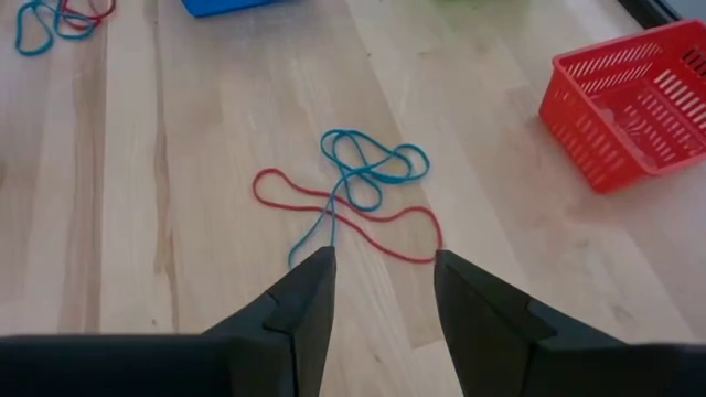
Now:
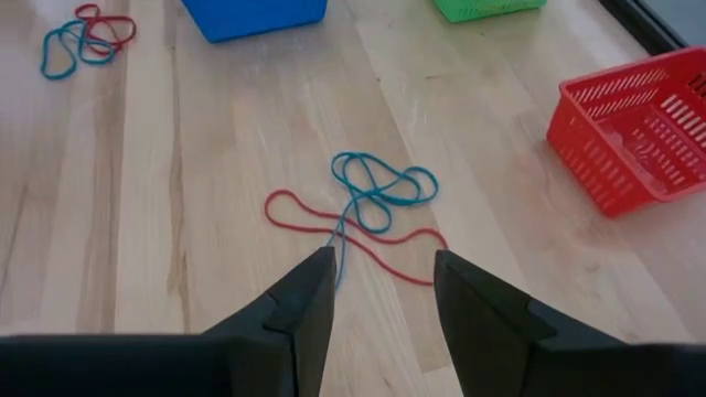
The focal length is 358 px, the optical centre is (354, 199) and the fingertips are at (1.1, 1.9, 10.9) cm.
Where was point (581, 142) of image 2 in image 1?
[574, 118]
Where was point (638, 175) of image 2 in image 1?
[629, 150]
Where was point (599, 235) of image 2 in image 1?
[590, 211]
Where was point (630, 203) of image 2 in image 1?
[621, 178]
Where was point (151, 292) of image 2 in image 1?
[138, 273]
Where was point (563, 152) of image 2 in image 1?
[555, 128]
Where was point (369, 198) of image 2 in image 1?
[360, 176]
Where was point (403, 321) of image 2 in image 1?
[393, 298]
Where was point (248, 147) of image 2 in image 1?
[235, 125]
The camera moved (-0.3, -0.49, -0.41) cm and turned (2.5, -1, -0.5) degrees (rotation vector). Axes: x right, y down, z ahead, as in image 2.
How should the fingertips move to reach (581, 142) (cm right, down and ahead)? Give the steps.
Same point in image 1: (574, 118)
Lens distortion: small
With the camera's turn undone = (574, 118) rotated by (-2.5, 1, 0.5) degrees = (581, 135)
Shift in y = 135 - 142 = -7 px, too small to triangulate
Depth by eye ≈ 27.6 cm
Right of the camera ≈ 17.7 cm
Down from the camera ≈ -4.4 cm
From the fingertips = (right, down, depth) - fingertips = (17.7, -4.4, 27.6) - (1.1, 1.9, 10.9) = (16.6, -6.3, 16.7) cm
Between the fingers? no
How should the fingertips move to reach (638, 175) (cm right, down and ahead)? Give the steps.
Same point in image 1: (629, 150)
Lens distortion: small
With the camera's turn undone = (629, 150) rotated by (-2.5, 1, 0.5) degrees = (638, 168)
Shift in y = 168 - 175 = -7 px, too small to triangulate
Depth by eye ≈ 23.8 cm
Right of the camera ≈ 19.1 cm
Down from the camera ≈ -1.6 cm
From the fingertips = (right, down, depth) - fingertips = (19.1, -1.6, 23.8) - (1.1, 1.9, 10.9) = (18.0, -3.5, 12.9) cm
Between the fingers? no
